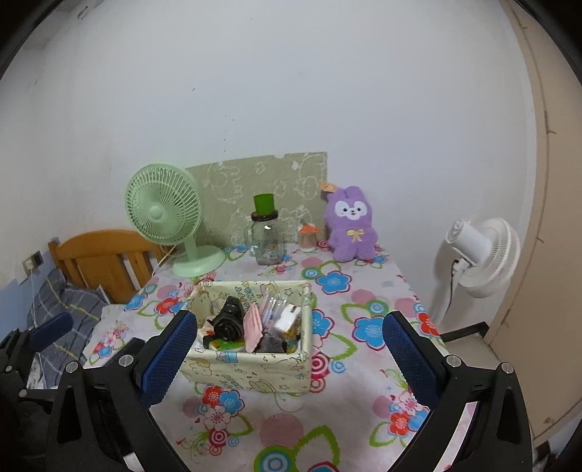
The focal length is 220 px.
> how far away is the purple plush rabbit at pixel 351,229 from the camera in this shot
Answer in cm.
57.4 centimeters
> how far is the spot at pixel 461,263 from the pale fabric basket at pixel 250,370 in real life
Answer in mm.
710 millimeters
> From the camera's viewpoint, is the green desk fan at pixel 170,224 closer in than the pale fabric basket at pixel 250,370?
no
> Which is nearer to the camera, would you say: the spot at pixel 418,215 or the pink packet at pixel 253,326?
the pink packet at pixel 253,326
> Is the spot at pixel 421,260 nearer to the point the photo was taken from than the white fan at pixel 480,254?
no
